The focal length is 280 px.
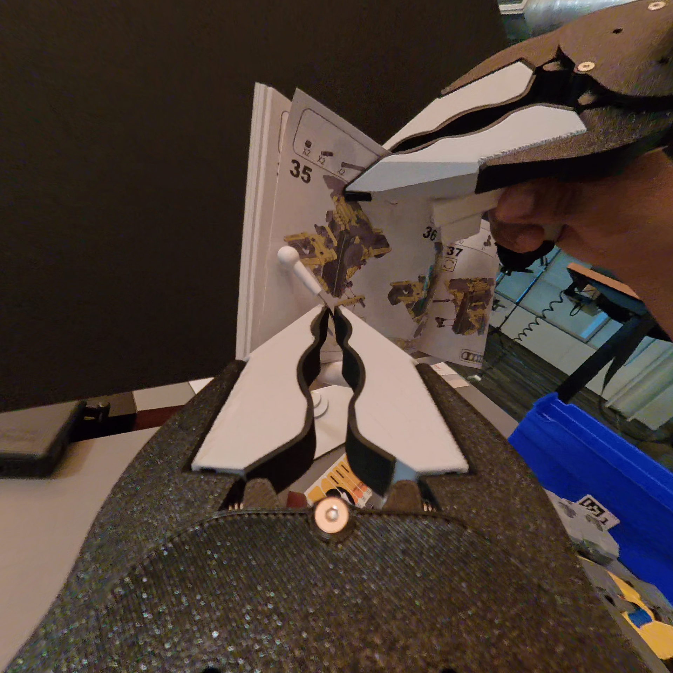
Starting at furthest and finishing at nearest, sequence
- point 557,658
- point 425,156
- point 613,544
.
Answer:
point 613,544 > point 425,156 > point 557,658

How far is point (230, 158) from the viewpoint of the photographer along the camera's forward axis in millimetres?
118

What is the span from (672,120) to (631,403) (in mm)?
6813

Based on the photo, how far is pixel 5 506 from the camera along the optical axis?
0.540 ft

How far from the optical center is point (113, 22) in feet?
0.285

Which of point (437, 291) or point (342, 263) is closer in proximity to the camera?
point (342, 263)

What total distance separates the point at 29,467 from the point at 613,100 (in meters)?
0.355

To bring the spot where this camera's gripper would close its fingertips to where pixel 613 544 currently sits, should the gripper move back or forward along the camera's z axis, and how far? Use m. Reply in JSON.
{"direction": "forward", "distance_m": 0.202}

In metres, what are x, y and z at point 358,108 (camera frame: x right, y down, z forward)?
(0.012, -0.127, 0.157)

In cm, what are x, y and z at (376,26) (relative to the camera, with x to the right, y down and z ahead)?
(2.2, -16.8, 15.3)

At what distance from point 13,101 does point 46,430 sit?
7.74 inches

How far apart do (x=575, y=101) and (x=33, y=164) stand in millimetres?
212

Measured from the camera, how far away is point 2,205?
0.080 meters

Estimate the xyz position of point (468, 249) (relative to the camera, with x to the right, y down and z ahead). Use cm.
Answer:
(12.0, -7.9, 25.7)

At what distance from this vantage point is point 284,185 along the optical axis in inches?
5.10

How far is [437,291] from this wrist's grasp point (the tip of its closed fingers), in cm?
14.1

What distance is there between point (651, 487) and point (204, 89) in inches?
31.38

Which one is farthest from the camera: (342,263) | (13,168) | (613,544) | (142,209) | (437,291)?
(613,544)

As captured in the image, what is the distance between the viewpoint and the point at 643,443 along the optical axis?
137.85 inches

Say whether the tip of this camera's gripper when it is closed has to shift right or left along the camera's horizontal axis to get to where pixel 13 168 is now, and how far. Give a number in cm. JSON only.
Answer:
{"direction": "left", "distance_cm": 9.1}

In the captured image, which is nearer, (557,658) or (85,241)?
(557,658)

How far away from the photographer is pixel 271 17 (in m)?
0.117

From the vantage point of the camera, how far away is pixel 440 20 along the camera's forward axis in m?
0.187

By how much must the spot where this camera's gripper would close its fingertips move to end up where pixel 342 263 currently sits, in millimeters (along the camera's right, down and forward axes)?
(3, -28, 11)

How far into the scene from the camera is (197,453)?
0.219 ft

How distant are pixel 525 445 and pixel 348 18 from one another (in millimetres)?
556
